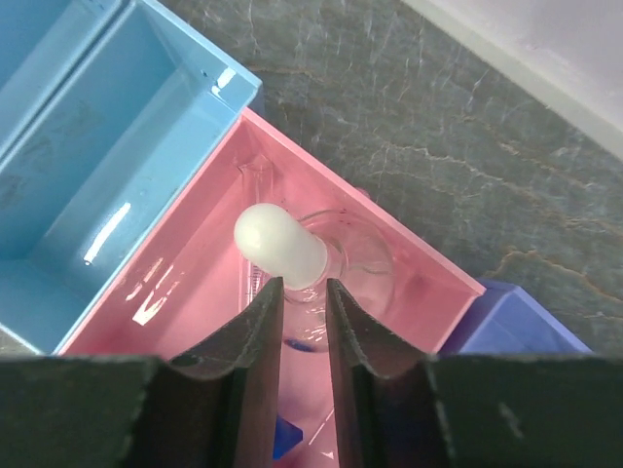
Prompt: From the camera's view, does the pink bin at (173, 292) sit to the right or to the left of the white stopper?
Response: left

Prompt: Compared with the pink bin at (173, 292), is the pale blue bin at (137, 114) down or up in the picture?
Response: up

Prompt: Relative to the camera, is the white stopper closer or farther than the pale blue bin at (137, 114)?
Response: closer

